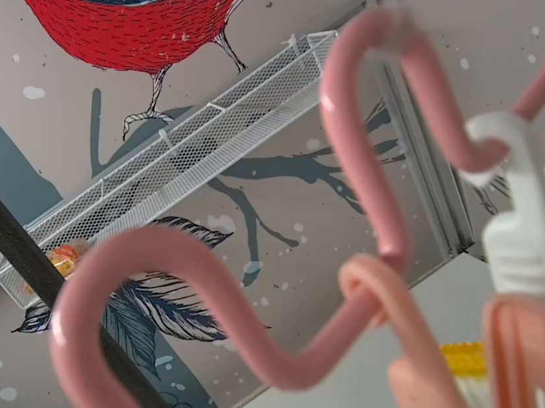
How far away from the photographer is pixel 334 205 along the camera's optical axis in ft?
2.280

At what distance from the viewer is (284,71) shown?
568 millimetres

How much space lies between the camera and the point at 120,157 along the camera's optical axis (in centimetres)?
57.2

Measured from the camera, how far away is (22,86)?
517 millimetres

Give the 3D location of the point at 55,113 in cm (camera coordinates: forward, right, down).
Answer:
(53.5, -27.1, -10.5)

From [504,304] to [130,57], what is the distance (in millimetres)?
536

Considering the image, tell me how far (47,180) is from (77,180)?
0.126 ft

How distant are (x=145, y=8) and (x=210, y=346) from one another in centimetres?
44.6

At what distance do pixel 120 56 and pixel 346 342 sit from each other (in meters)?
0.549

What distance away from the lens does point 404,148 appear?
0.704 meters

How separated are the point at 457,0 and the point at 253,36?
0.224 metres

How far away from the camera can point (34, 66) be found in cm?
51.8

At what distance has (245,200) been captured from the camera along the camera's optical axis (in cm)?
64.6

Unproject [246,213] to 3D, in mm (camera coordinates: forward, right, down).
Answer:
(651, -42, 16)

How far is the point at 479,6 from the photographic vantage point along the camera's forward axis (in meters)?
0.536

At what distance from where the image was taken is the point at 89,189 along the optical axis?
527mm

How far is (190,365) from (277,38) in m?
0.454

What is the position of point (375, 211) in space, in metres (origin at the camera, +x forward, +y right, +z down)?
(0.090, 0.019, 0.002)
